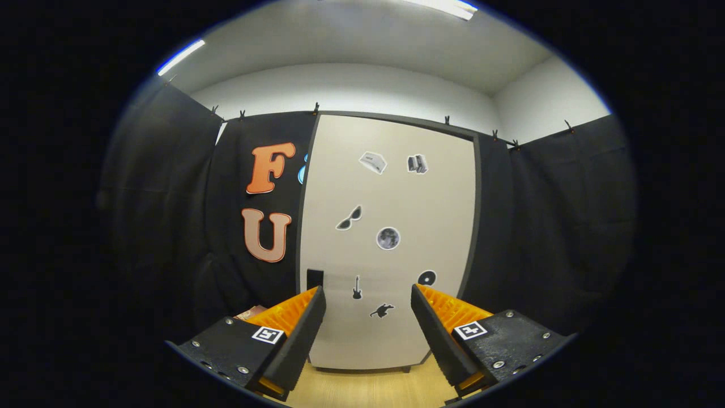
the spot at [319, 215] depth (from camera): 32.7 cm.
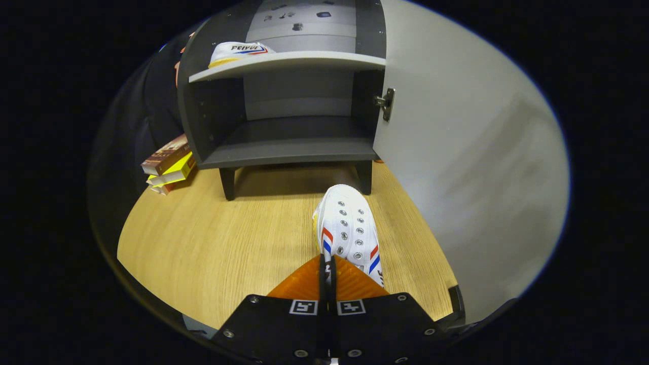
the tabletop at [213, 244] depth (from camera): 22.0 cm.
